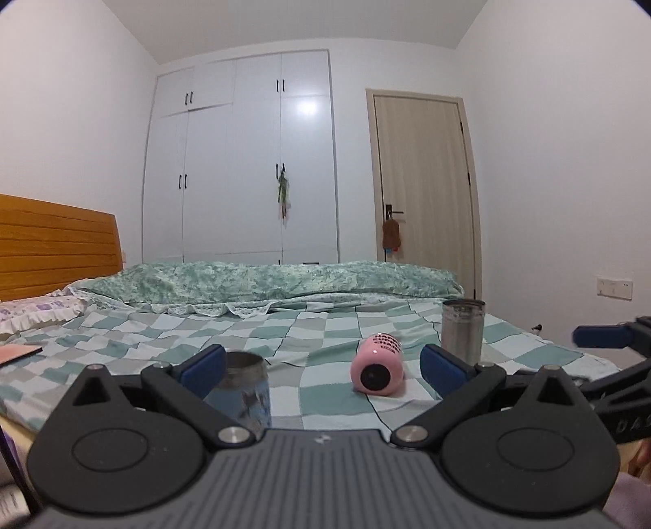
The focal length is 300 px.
Give me the range from the camera to point (141,322). Answer in m. Leave out the unit.
Answer: 0.89
Between point (481,176) and point (140,385), how far is it in m? Leave out the unit.
Answer: 2.73
Which one is closer up, point (99,209) or point (229,57)?
Answer: point (99,209)
Say how much deeper point (287,47) sits than point (140,385). Answer in m. Leave out the unit.
Answer: 2.17
What is the direct line distance between point (330,55) and point (141,322) in m? Leave out the unit.
Answer: 2.61
If I'm looking through this camera, how far away is point (481,176) in m? Leave out the unit.
Answer: 2.27
How far away from the viewer does point (330,55) sit in m? Leave out the unit.
Answer: 2.26
What is the Euclidean distance between point (287,47) and point (99,209) in m? Leave out the unit.
Answer: 2.13
